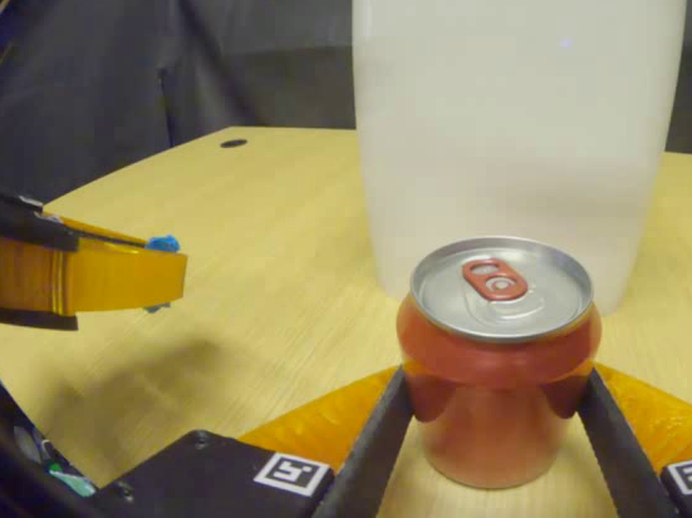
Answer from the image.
how far away is the bin at (x=515, y=111) from the camera in this shot
No need to be exact. -> Approx. 18 centimeters.
how far away is the surface at (x=610, y=265) from the camera in this shot
No need to be exact. -> Approx. 21 centimeters.
how far away is the red pop can at (x=496, y=361) from the camera in this shot
No need to be exact. -> Approx. 10 centimeters.
